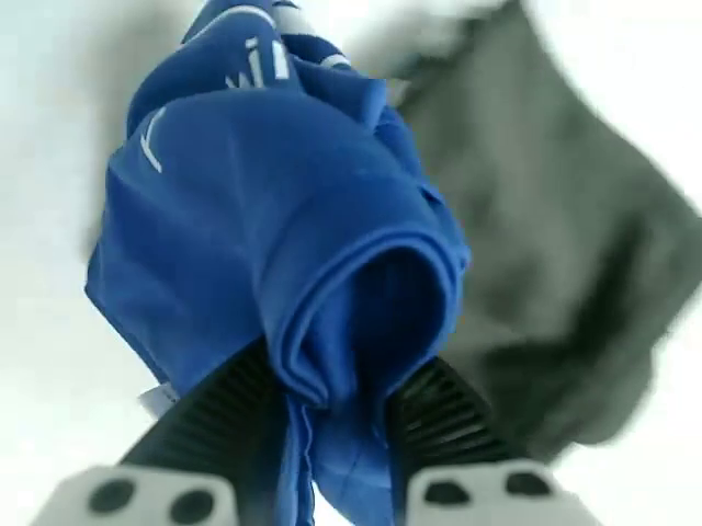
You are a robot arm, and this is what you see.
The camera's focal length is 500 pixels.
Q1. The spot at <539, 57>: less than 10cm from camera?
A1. No

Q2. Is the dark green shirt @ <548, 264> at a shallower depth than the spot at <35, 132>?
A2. No

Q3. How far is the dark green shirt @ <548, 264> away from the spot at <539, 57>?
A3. 11.5cm

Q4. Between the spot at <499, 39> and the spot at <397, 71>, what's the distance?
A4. 5.7cm

